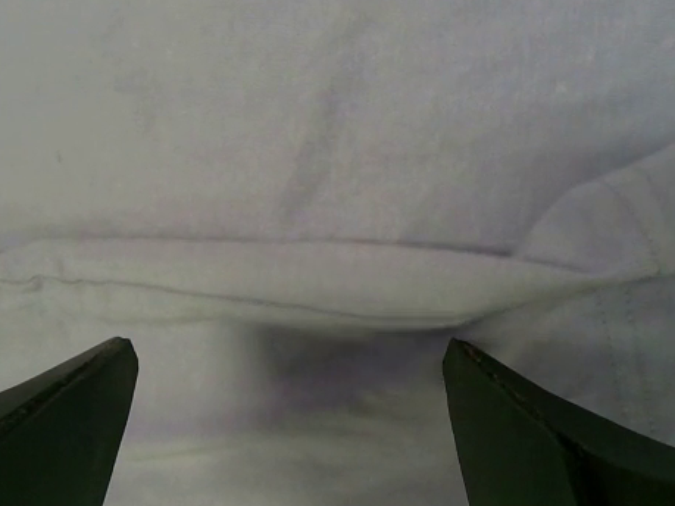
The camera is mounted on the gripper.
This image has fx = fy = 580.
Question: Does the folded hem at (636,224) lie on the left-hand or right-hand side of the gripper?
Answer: Right.

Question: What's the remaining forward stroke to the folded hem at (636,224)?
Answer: 1.7 centimetres.

